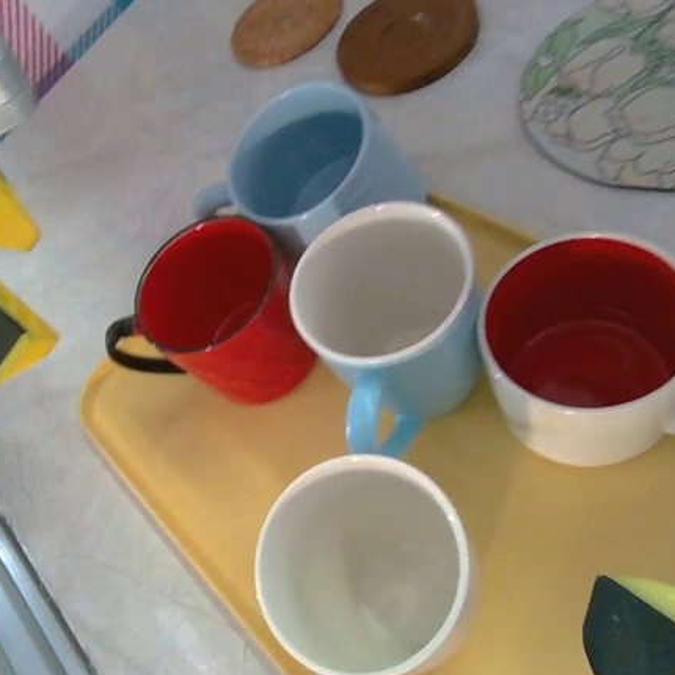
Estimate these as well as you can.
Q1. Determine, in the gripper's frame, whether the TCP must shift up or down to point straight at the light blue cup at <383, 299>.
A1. down

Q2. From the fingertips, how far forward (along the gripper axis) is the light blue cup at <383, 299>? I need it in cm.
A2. 25.5

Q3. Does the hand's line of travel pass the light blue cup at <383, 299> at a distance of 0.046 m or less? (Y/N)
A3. N

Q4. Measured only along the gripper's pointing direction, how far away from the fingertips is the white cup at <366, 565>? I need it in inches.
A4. 6.7

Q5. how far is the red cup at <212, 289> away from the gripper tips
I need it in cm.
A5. 32.0

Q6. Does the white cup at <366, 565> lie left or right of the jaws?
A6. right

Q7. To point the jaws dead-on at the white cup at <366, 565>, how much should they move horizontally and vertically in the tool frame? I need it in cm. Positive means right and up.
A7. 4.4, -14.9

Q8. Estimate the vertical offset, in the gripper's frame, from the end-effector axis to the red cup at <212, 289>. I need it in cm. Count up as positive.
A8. -5.1

